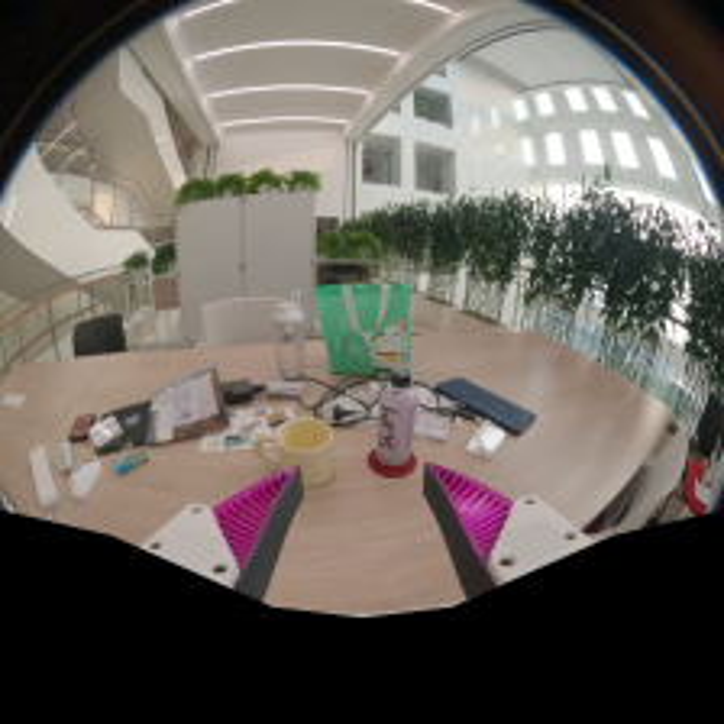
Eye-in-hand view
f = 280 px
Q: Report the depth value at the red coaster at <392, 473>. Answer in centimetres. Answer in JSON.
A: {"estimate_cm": 46.4}
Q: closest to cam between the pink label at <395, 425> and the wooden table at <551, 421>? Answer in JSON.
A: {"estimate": "pink label"}
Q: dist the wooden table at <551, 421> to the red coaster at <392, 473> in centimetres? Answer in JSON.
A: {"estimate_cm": 45.7}
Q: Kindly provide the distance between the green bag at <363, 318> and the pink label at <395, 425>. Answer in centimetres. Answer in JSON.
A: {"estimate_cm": 39.4}
